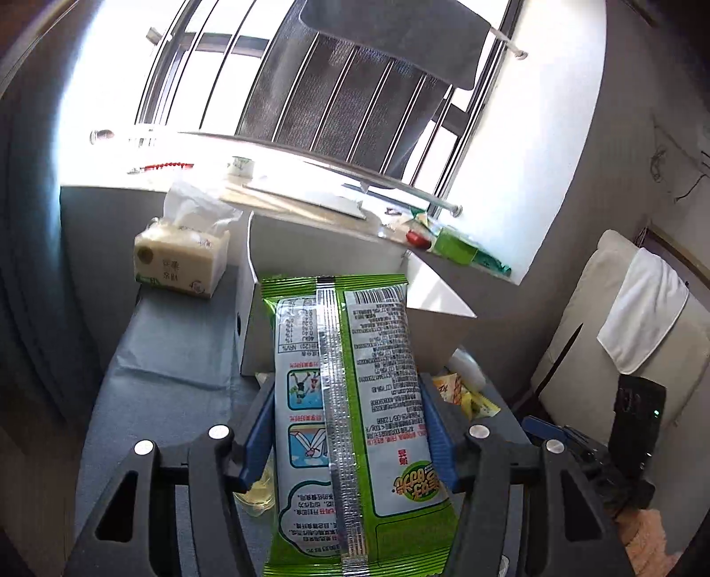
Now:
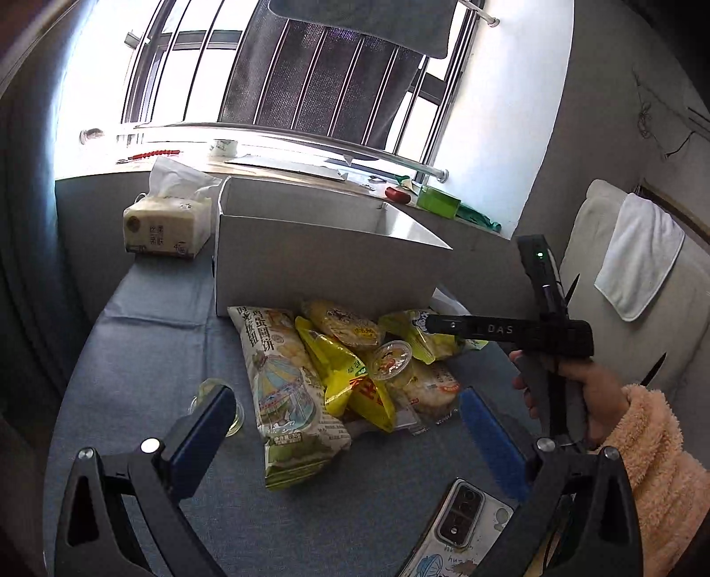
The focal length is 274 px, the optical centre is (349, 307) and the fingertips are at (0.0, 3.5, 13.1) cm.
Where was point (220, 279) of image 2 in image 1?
[248, 343]
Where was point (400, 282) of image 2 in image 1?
[425, 350]
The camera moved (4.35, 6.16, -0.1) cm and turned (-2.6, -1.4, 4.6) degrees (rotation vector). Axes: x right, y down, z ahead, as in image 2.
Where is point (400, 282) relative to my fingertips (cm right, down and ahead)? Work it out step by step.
Match in image 1: (425, 350)
Lens distortion: small
Corrected for the turn = (425, 350) rotated by (2.6, 1.4, -4.6) degrees = (435, 331)
Disparity in y = 331 - 282 = 49 px
Pixels from centre = 331 - 307 = 24 px
Depth = (focal length * move down - pixels from centre * move ahead) / disparity = (274 * 6.16 - 24 * (-0.1)) / 49 = (1687.84 - (-2.4)) / 49 = 1690.24 / 49 = 34.5 cm
Right of the camera = (x - centre x) * depth / focal length = (400 - 349) * 34.5 / 274 = 6.4 cm
Down from the camera = (y - centre y) * depth / focal length = (282 - 307) * 34.5 / 274 = -3.1 cm
From the fingertips = (right, down, depth) - fingertips = (6.4, -3.1, 34.5) - (0.0, 3.5, 13.1) = (6.4, -6.6, 21.4) cm
If I closed now, would that point be between the fingertips? no
